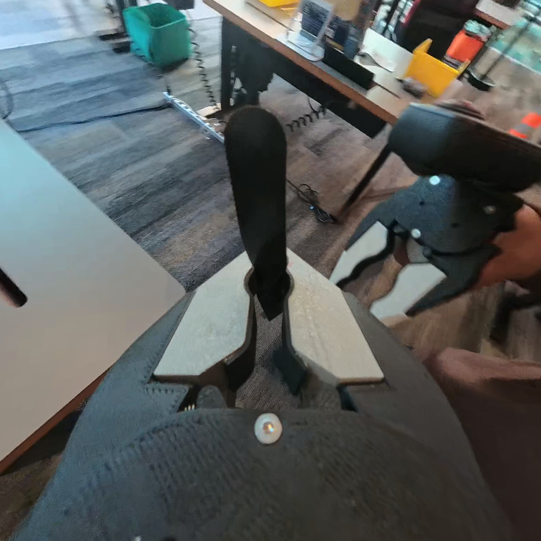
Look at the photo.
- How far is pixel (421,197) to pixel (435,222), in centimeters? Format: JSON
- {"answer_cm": 2.5}
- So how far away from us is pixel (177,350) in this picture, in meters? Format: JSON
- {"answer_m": 0.071}
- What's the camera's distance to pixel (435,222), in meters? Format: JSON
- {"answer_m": 0.172}
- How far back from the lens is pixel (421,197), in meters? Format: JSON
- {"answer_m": 0.182}
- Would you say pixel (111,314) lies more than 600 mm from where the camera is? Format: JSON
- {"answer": false}
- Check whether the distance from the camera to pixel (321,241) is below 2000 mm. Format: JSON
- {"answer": true}
